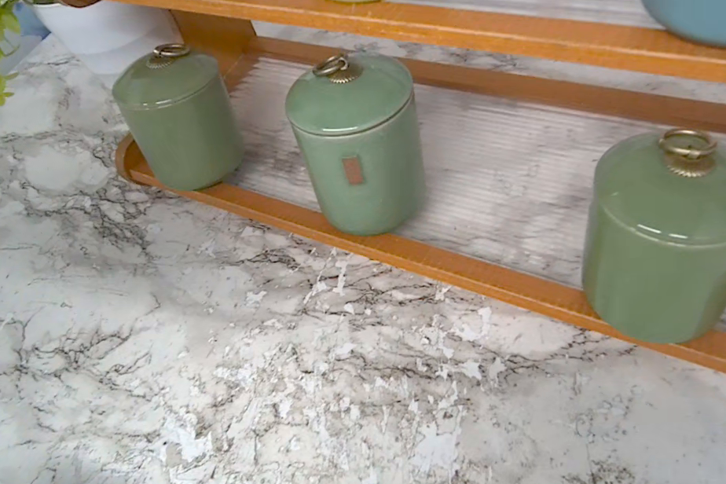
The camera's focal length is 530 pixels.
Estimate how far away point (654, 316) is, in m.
0.261
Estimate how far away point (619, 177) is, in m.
0.249
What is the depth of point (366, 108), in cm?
30.3
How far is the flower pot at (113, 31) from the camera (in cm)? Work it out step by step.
Real size ~ 10.6 cm
Opposite edges: (56, 37), (181, 37)
Apparent size = 181 - 56 = 125 px
Distance = focal length * real size / apparent size = 530 * 10.6 / 125 = 44.9 cm
